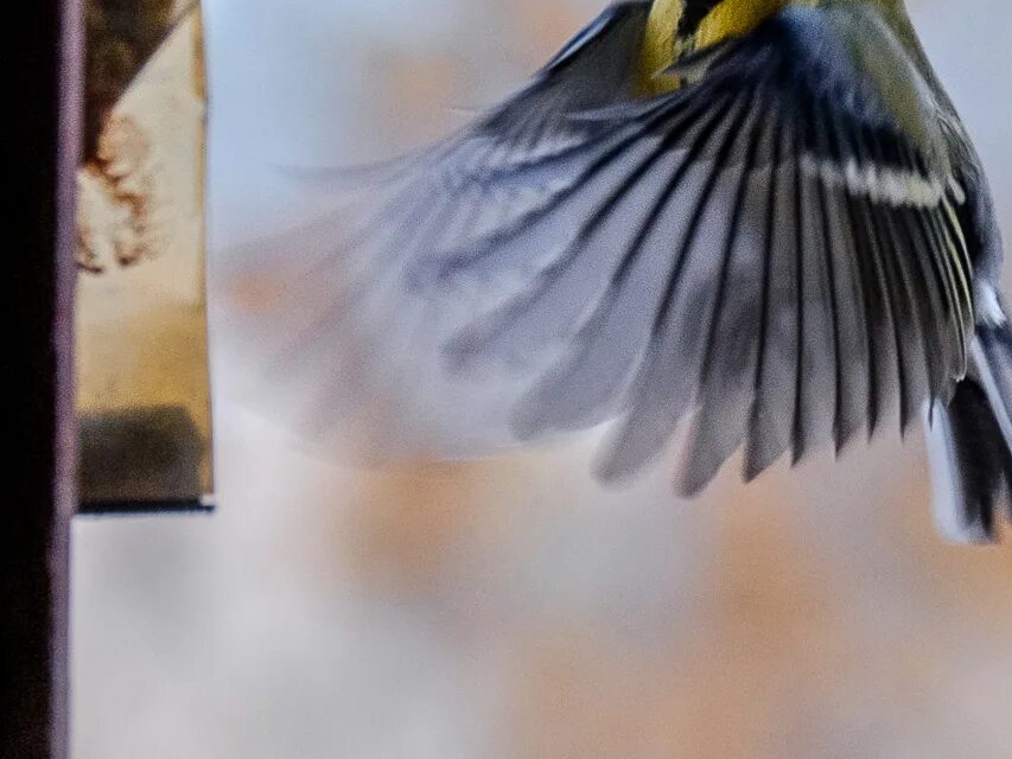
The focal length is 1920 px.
the bird at (702, 219) distance from the spot at (695, 573):
3.8 inches.
the bird at (702, 219) distance from lens:
9.5 inches.
greater camera distance (the spot at (695, 573), the spot at (146, 94)):
The spot at (695, 573).
camera depth of the spot at (500, 69):
12.5 inches.
depth at the spot at (870, 597):
12.6 inches.
the spot at (500, 69) to the spot at (870, 597) straight line:
4.2 inches.
